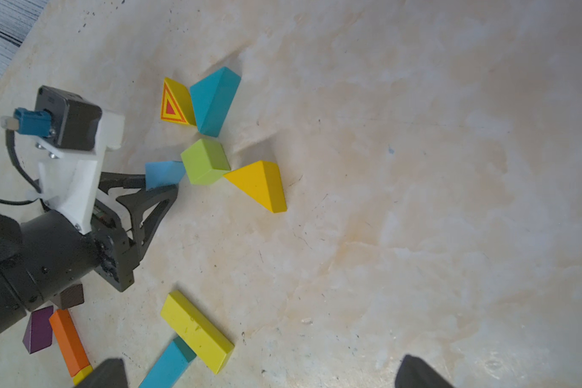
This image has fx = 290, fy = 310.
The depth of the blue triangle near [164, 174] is 0.295 m.
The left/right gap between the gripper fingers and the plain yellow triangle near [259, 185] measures 0.006 m left.
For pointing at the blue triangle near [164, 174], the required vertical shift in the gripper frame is down.
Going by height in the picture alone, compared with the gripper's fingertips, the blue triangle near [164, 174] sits higher.
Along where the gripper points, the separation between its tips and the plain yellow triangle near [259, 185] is 0.151 m.
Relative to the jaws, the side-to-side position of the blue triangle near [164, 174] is 0.105 m left.
